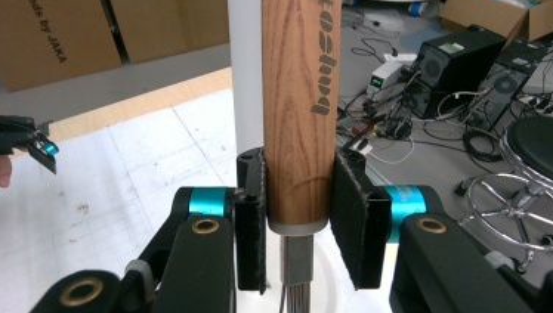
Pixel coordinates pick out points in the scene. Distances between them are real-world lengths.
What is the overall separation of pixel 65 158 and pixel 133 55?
165.3cm

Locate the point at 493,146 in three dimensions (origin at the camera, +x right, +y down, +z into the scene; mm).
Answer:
(1059, -47, 1606)

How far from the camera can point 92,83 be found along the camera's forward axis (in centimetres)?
187.2

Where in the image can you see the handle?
(299, 96)

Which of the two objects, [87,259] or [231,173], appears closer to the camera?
[87,259]

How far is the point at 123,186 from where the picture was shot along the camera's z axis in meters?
0.505

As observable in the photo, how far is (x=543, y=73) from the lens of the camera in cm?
211.3

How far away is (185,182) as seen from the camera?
0.517 metres

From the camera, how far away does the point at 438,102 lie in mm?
1681

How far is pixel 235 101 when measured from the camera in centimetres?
18.5

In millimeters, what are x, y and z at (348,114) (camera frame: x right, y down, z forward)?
(382, -225, 1745)

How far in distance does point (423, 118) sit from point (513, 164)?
83.4 cm

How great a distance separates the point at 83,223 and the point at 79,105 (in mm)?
1547

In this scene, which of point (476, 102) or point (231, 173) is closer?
point (231, 173)

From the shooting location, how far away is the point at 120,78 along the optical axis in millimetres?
1912

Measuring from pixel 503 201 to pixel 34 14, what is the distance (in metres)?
2.368

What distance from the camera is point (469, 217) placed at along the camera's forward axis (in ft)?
4.206

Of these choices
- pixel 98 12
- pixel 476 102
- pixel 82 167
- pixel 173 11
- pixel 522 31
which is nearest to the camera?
pixel 82 167
